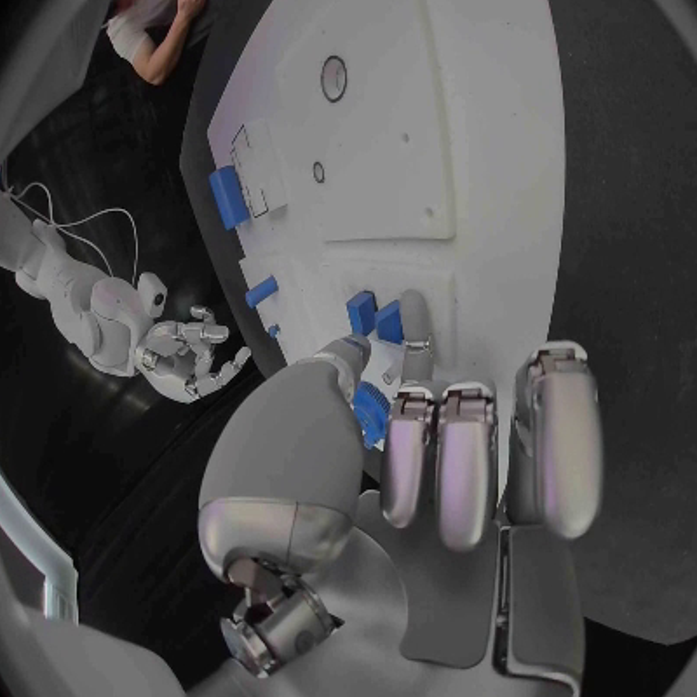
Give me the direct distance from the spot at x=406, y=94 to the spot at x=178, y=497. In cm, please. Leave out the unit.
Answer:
169.1
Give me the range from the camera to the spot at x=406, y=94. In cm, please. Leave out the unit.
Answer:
8.2
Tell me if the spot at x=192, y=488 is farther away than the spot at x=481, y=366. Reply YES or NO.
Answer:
YES
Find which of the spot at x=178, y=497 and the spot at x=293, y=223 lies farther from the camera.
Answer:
spot at x=178, y=497
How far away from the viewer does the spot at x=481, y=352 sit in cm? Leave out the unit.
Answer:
12.4
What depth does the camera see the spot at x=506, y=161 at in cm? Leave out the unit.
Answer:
7.2
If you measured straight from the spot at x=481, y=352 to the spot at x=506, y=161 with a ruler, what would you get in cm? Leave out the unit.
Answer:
8.4
